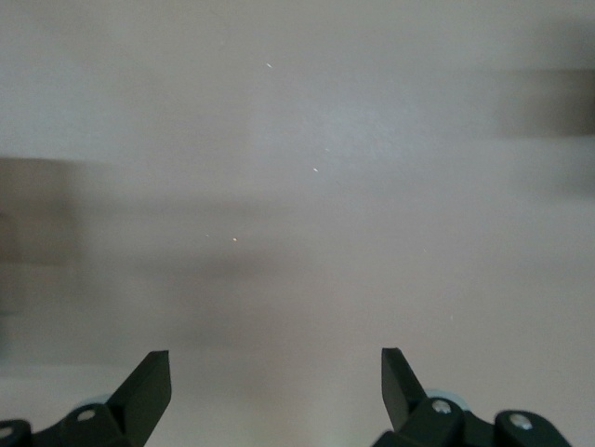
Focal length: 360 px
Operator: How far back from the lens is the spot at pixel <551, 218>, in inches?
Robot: About 23 inches.
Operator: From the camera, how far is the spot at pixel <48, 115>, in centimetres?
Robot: About 56 centimetres.
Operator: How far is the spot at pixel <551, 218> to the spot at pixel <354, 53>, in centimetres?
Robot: About 42 centimetres.
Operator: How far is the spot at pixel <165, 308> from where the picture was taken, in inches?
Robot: About 24 inches.
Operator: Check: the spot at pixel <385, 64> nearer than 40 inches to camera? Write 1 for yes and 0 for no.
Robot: 1
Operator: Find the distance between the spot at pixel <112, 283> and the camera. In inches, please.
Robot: About 24 inches.
